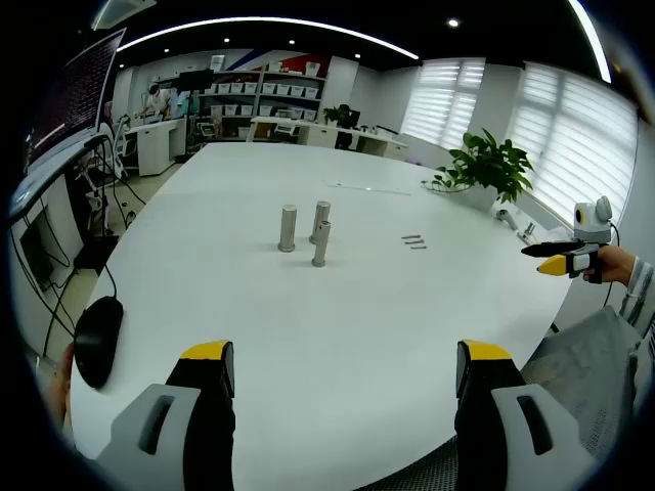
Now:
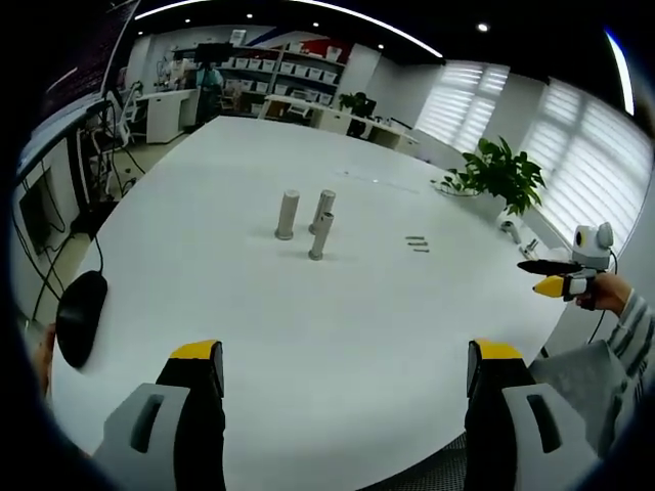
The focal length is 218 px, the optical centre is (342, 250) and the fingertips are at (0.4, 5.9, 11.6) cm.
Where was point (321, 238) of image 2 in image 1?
[322, 246]
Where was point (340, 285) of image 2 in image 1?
[344, 289]
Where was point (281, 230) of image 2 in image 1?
[283, 243]
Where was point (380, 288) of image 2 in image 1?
[383, 288]
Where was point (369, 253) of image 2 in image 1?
[369, 255]
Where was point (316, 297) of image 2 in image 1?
[323, 301]
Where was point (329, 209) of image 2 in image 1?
[325, 218]
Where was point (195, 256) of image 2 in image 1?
[203, 275]
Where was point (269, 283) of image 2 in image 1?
[276, 294]
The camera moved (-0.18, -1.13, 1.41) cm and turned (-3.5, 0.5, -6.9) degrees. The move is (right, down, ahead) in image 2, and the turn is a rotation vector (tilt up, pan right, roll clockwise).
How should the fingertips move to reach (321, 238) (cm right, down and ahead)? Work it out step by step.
In image 1: (322, 246)
Lens distortion: small
Without the rotation = (322, 246) rotated by (3.5, -0.5, 6.9) degrees = (321, 230)
Shift in y = 230 - 238 = -8 px, too small to triangulate
Depth by eye ≈ 26.3 cm
Right of the camera = (x - centre x) × depth / focal length = (321 - 342) × 26.3 / 218 = -2.5 cm
Down from the camera = (y - centre y) × depth / focal length = (238 - 250) × 26.3 / 218 = -1.4 cm
Offset = (right, down, depth) - fingertips = (-2.5, -1.4, 26.3) - (0.4, 5.9, 11.6) = (-2.9, -7.3, 14.7) cm
Between the fingers? no
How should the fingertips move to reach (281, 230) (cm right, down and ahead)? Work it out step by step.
In image 1: (283, 243)
Lens distortion: small
Without the rotation = (283, 243) rotated by (3.5, -0.5, 6.9) degrees = (283, 222)
Shift in y = 222 - 230 = -8 px, too small to triangulate
Depth by eye ≈ 27.9 cm
Right of the camera ≈ -8.0 cm
Down from the camera ≈ -2.6 cm
Offset = (right, down, depth) - fingertips = (-8.0, -2.6, 27.9) - (0.4, 5.9, 11.6) = (-8.4, -8.5, 16.3) cm
Between the fingers? no
